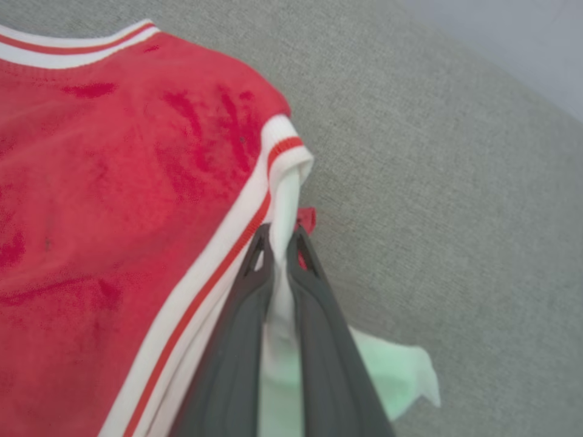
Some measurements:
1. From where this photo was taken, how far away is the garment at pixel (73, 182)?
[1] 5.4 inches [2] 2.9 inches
1
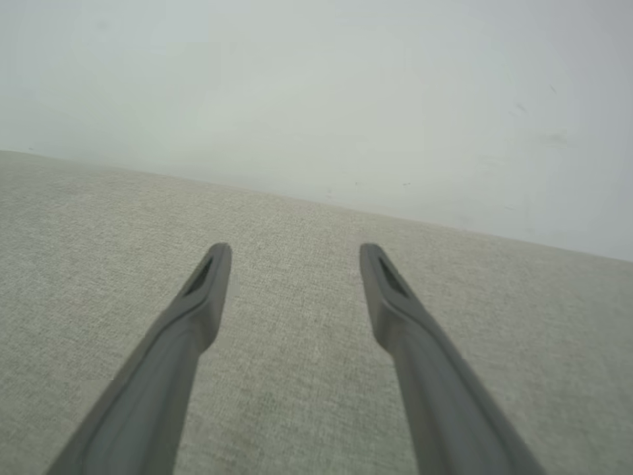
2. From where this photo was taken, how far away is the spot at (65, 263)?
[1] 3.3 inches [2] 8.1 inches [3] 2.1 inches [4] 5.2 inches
2
